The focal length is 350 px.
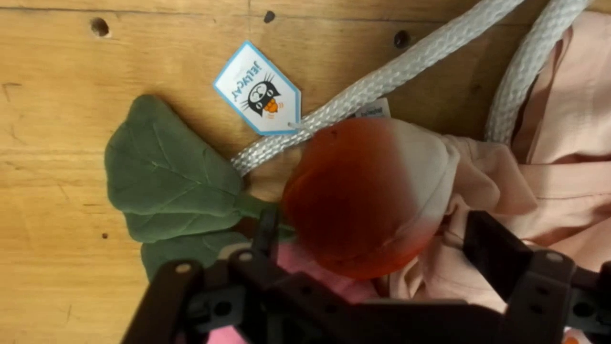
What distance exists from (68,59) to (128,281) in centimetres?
15.3

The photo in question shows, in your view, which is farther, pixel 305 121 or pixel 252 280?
pixel 305 121

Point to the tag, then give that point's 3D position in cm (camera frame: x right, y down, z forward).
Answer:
(259, 91), at (-2.6, -4.6, 19.3)

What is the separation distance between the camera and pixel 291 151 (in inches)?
8.18

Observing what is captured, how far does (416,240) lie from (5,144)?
243 millimetres

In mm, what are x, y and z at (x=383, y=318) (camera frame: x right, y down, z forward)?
(19, 36, 88)

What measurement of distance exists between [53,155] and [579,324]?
271 millimetres

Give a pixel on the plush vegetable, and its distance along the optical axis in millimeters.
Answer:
[365, 198], 144 millimeters

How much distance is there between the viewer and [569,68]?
17.7 cm

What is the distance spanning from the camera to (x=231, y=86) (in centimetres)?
19.3

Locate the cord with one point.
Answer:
(382, 79)

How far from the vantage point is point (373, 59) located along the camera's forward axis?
0.186 meters

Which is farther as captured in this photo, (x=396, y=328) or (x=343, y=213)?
(x=343, y=213)

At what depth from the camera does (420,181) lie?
0.142 metres

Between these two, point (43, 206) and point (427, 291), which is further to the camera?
point (43, 206)

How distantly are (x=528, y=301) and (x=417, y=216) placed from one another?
0.057 meters

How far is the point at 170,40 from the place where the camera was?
186 mm

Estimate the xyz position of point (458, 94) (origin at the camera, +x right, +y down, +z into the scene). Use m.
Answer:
(0.083, -0.043, 0.192)

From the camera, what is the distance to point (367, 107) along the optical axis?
7.61 inches

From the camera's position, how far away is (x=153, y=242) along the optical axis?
7.95 inches
